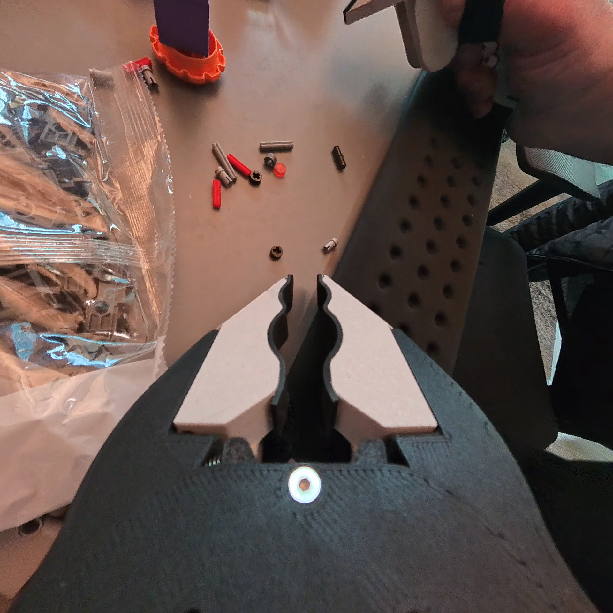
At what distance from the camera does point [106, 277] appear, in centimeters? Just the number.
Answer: 11.1
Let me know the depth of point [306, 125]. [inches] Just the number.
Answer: 7.2
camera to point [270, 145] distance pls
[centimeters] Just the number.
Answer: 16.5
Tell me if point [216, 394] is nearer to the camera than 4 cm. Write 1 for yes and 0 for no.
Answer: 0
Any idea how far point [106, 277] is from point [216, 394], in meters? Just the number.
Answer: 0.082
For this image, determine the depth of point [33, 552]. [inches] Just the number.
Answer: 3.7
